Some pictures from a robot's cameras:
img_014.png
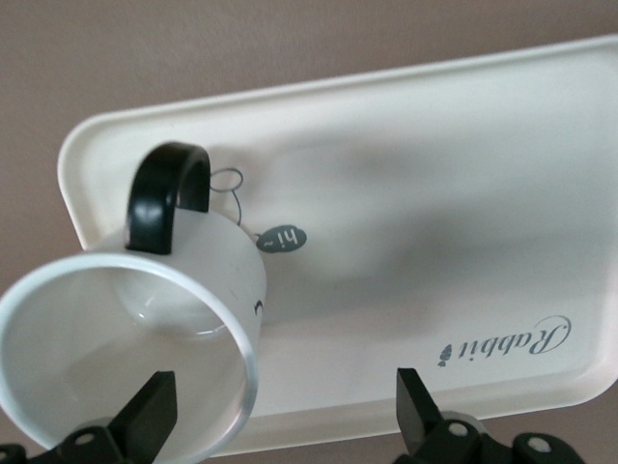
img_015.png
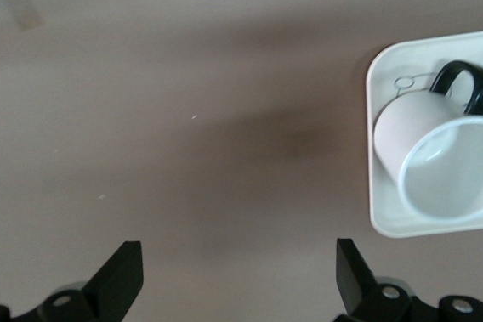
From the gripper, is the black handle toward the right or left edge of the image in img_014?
left
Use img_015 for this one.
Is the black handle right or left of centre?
right
